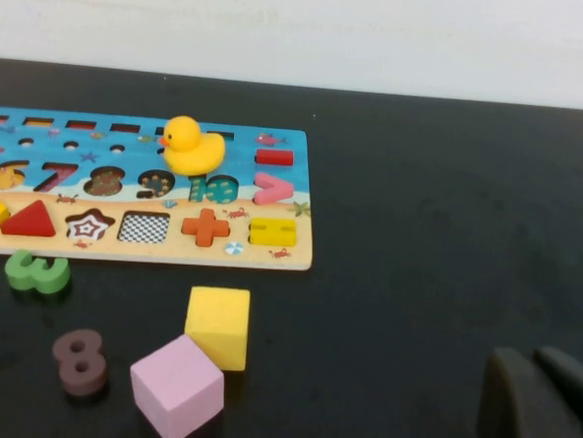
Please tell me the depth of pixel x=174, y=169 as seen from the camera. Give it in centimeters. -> 45.5 cm from the camera.
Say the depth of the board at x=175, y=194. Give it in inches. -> Somewhere near 17.4 in.
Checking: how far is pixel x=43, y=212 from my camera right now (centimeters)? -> I'd estimate 41.7 cm.
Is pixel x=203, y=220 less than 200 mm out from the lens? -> Nope
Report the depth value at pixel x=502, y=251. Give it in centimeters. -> Approximately 42.4 cm.
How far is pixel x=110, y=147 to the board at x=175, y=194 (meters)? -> Somewhere around 0.087 m.
